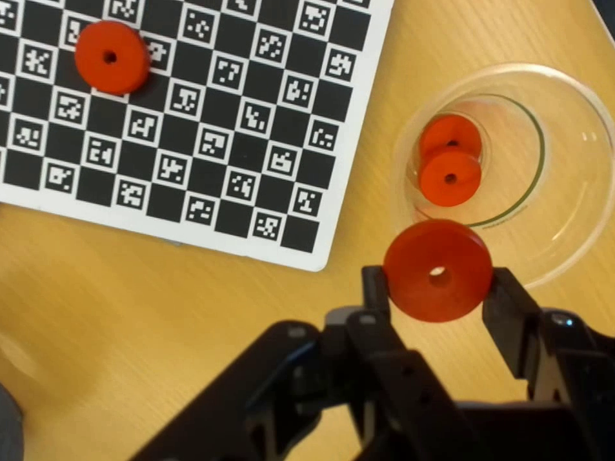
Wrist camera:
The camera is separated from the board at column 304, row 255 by 289 millimeters.
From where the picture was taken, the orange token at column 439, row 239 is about 150 millimeters away.
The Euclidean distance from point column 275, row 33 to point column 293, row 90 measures 32 millimeters.
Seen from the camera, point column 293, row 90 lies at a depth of 270 millimeters.
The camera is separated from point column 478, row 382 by 334 millimeters.
